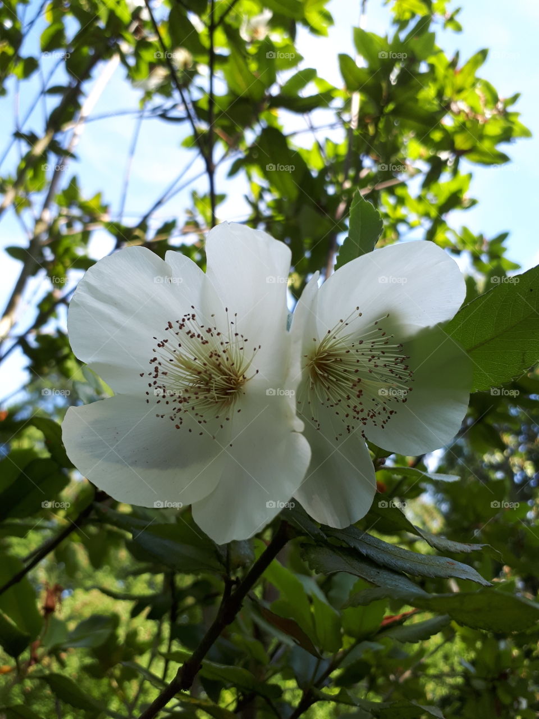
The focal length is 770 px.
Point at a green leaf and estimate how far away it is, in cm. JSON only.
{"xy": [406, 558], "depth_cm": 18.3}
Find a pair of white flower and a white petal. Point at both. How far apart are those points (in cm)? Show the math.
Pair of white flower: pixel (261, 379), depth ≈ 19.5 cm
White petal: pixel (253, 291), depth ≈ 19.7 cm
Gap in the image plane ≈ 2.3 cm
Depth gap = 19.7 − 19.5 = 0.2 cm
Straight-line distance = √(gap in the image plane² + depth gap²) = √(2.3² + 0.2²) = 2.3 cm
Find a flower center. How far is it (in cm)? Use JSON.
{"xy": [356, 374], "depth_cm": 21.4}
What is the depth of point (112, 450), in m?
0.202
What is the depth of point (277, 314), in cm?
19.1
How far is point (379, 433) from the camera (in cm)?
20.2
